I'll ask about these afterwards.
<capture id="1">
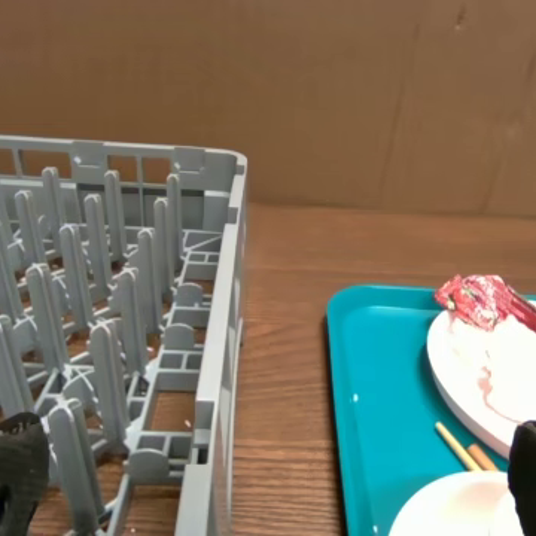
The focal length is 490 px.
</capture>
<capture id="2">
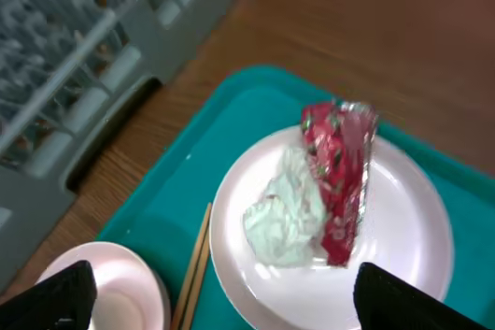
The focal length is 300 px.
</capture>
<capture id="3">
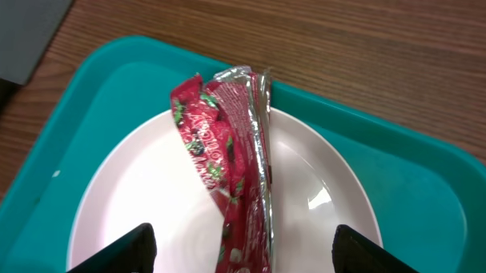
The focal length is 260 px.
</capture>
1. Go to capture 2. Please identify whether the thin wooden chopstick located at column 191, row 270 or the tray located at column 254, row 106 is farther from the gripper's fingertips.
tray
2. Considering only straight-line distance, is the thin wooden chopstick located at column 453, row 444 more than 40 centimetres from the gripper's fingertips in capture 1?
no
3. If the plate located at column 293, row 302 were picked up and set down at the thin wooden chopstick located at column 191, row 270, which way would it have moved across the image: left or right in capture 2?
left
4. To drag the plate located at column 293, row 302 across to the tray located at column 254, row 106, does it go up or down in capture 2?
up
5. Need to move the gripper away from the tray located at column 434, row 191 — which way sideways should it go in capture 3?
left
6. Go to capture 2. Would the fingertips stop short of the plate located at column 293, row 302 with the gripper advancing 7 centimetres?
yes
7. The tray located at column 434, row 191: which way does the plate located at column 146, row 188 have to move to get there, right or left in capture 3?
right
